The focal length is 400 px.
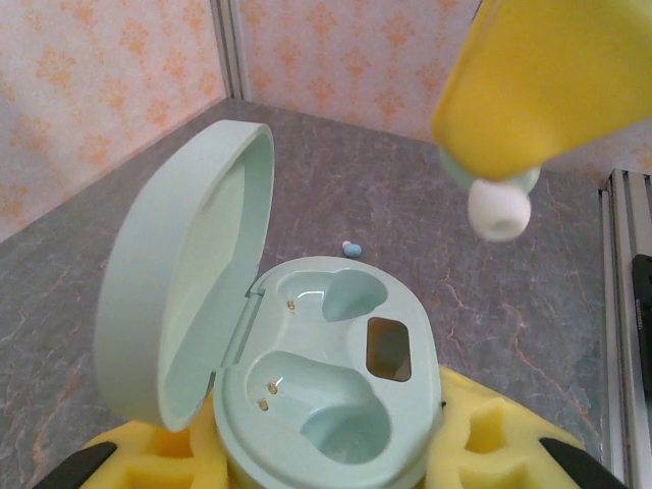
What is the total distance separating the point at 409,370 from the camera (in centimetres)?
7.2

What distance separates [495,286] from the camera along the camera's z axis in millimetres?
464

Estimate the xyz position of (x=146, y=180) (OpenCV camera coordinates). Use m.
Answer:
(-0.271, -0.100, 0.619)

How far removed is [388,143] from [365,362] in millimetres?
667

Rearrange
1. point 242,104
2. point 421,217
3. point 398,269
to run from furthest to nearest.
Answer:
point 242,104 > point 421,217 > point 398,269

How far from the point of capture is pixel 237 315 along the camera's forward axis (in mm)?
84

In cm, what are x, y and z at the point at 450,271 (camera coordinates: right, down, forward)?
(15.6, 3.1, 48.1)

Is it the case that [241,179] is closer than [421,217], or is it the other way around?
[241,179]

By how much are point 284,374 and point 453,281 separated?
428 millimetres

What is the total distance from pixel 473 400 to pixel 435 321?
1.230 ft

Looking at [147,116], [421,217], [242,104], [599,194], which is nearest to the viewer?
[421,217]

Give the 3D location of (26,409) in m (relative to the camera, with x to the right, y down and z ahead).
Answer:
(-0.266, 0.148, 0.359)

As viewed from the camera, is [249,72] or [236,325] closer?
[236,325]

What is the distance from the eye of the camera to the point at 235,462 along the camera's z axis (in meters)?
0.058

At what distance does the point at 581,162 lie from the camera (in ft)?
2.158

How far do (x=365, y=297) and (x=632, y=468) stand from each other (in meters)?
0.372

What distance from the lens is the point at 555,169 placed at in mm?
682

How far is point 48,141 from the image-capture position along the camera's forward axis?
1.817 ft

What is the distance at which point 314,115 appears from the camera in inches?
32.78

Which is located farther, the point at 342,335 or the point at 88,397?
the point at 88,397

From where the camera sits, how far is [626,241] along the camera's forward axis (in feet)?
1.694

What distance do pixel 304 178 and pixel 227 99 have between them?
34.0cm

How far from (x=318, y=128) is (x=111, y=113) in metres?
0.344
